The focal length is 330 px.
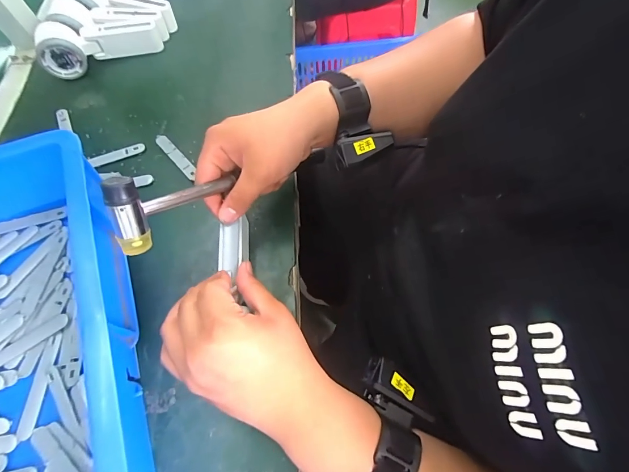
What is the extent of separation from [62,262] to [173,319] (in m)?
0.183

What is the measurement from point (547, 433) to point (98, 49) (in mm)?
667

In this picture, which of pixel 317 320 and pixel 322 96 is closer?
pixel 322 96

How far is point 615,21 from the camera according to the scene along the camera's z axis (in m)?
0.181

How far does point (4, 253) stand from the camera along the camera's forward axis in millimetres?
367

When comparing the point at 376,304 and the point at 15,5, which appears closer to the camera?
the point at 376,304

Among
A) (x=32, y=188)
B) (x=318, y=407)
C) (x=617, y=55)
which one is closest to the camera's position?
(x=617, y=55)

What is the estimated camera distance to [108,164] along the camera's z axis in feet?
1.411

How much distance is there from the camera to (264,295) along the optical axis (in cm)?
29.1

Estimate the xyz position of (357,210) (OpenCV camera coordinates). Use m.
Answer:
(0.075, -0.045, 0.584)

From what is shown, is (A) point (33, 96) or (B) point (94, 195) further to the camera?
(A) point (33, 96)

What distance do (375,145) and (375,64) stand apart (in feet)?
0.291

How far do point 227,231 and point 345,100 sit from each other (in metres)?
0.171

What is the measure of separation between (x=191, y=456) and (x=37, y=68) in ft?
1.865

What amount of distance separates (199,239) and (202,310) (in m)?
0.147

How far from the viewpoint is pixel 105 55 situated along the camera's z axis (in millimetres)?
498

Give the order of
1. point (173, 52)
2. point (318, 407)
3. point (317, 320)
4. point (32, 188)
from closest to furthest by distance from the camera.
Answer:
1. point (318, 407)
2. point (32, 188)
3. point (173, 52)
4. point (317, 320)

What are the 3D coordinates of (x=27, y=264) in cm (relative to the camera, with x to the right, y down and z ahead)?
(-31.6, 3.2, 36.3)

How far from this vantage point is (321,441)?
241 mm

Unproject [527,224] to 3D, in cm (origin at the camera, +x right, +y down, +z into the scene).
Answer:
(14.1, -0.8, 21.9)

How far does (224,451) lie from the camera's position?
29.9 centimetres

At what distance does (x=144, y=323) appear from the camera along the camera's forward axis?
1.128ft

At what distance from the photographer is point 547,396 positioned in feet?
0.608
